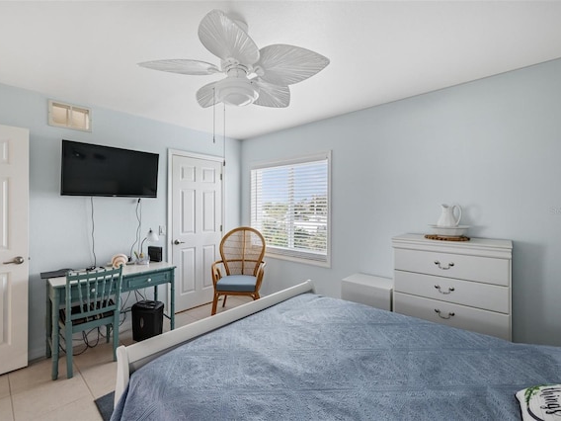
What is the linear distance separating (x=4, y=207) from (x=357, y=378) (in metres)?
2.99

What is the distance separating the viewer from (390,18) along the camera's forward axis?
1.63m

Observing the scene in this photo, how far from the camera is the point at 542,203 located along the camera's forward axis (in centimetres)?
218

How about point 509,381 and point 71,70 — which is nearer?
point 509,381

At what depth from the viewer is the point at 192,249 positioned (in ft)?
12.4

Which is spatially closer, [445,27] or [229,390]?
[229,390]

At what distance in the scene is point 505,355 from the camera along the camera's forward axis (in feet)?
4.53

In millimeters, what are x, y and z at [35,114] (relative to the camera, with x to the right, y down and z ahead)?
(-2349, -920, 2502)

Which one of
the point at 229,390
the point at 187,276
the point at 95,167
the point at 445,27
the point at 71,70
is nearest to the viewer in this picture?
the point at 229,390

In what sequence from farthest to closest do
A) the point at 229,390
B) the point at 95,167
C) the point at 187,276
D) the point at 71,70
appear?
the point at 187,276 → the point at 95,167 → the point at 71,70 → the point at 229,390

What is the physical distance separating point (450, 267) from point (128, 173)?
3.26 m

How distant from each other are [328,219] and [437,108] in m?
1.60

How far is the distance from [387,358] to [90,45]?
8.69 feet

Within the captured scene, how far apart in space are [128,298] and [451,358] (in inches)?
125

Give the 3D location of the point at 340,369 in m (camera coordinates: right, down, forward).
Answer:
(0.27, 0.72, 1.25)

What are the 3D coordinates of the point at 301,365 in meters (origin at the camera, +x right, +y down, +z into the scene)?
(0.10, 0.73, 1.28)

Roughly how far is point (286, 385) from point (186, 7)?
1983 mm

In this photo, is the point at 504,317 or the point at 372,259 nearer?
the point at 504,317

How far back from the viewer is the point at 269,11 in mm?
1540

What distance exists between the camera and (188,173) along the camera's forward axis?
3.72 meters

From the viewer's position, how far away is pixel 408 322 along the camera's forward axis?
1763 millimetres

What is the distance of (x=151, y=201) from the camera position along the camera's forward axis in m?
3.35

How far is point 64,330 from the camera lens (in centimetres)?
225
